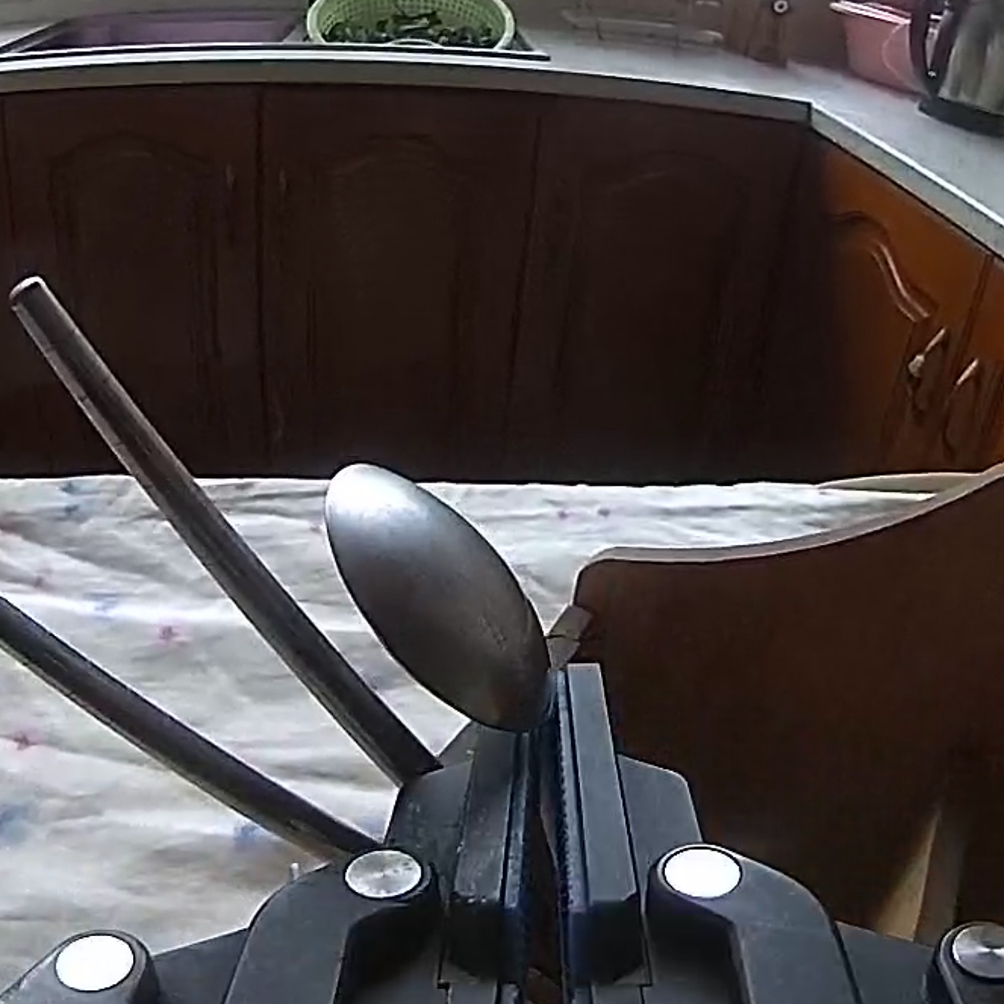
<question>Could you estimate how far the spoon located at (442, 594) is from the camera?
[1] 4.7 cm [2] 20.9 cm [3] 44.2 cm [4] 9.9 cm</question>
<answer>[4]</answer>
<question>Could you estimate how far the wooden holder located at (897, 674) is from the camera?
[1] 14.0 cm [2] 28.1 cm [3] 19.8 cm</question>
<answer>[1]</answer>
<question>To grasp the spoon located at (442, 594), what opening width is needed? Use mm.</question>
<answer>16 mm</answer>
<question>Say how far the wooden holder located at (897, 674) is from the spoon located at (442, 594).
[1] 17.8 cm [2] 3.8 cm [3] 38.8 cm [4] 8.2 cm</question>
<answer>[4]</answer>
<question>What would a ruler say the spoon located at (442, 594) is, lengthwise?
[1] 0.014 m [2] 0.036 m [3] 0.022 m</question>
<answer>[2]</answer>
